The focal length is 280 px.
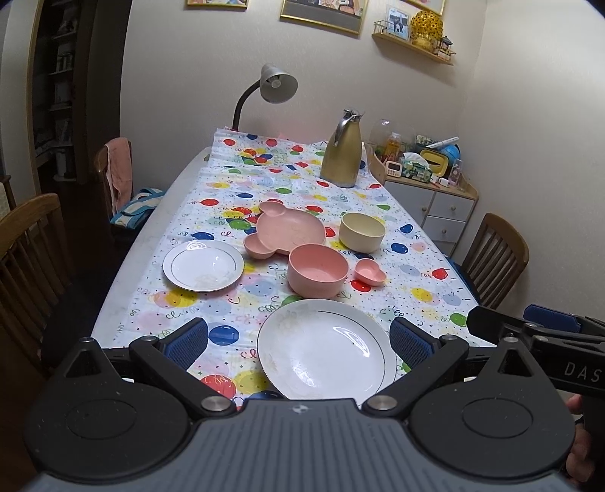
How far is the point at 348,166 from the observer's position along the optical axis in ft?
3.171

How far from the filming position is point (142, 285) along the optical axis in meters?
0.443

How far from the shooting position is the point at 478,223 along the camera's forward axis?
1.267 metres

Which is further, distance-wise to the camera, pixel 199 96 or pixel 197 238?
pixel 199 96

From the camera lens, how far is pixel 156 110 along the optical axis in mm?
1113

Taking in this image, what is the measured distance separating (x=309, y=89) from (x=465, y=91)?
926 mm

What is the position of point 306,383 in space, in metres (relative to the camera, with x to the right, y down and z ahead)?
(0.010, 0.178, 0.355)

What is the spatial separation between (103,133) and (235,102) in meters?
1.800

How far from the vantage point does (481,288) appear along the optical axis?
3.762 ft

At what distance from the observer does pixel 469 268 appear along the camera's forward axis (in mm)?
1285

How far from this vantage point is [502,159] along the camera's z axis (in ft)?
3.537

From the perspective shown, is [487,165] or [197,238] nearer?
[197,238]

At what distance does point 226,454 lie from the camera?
43 mm

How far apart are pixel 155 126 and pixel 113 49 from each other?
154.0 centimetres

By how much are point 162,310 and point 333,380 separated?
284 millimetres

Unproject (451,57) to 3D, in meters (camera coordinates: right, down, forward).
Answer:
(0.838, -1.073, 1.115)

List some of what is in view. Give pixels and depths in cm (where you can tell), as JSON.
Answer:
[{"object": "large white plate", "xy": [327, 350], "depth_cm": 40.9}, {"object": "pink bowl", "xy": [318, 270], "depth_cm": 55.3}, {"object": "tablecloth", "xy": [416, 265], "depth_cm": 65.8}, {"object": "cream bowl", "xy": [362, 232]}, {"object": "small white plate", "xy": [203, 265], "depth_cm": 51.5}]
